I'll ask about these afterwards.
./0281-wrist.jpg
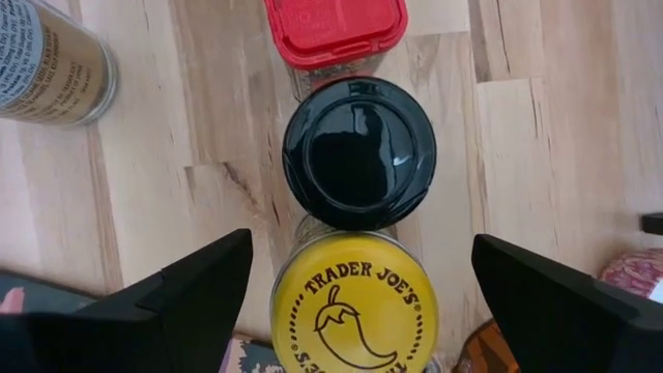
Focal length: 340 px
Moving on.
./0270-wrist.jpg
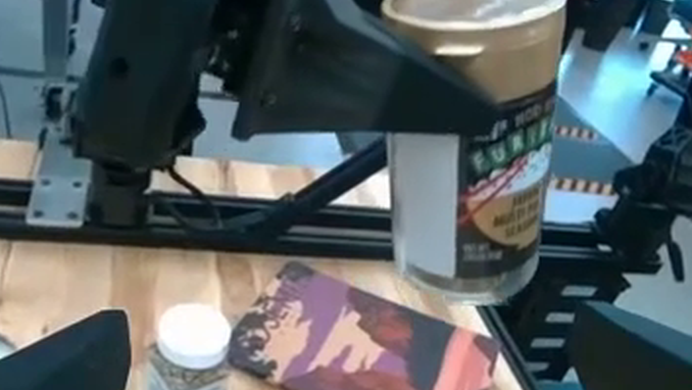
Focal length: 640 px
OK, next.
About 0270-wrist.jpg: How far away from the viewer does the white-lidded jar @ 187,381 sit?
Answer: Approximately 38.1 cm
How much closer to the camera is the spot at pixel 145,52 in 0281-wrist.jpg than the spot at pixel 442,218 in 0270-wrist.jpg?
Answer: 3.9 cm
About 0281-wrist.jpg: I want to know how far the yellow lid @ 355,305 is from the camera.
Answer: Approximately 9.2 cm
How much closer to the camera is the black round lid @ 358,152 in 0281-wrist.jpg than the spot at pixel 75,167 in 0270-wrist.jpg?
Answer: 54.8 cm
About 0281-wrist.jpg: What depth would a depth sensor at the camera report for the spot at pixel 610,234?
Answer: Approximately 20.9 cm
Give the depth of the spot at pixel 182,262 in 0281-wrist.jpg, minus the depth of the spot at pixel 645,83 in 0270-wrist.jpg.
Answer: -431.9 cm
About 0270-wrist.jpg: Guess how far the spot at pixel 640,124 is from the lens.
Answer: Approximately 366.7 cm
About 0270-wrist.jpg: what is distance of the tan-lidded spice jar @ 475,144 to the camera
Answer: Approximately 21.1 cm
